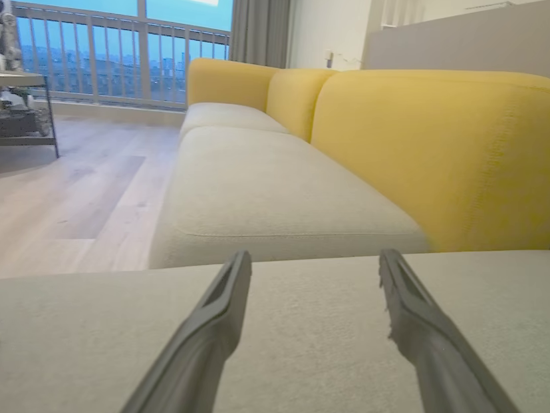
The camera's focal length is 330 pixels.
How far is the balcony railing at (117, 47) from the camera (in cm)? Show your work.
Real span ≈ 86.7 cm
Edge pixels: (111, 103), (122, 14)
Span in the image = sqrt((122 - 111)^2 + (103 - 14)^2) = 90 px
Depth = focal length * real span / span in the image = 330 * 86.7 / 90 = 317.9 cm
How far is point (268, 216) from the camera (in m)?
0.629
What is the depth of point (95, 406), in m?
0.214
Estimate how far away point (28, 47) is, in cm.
298.6
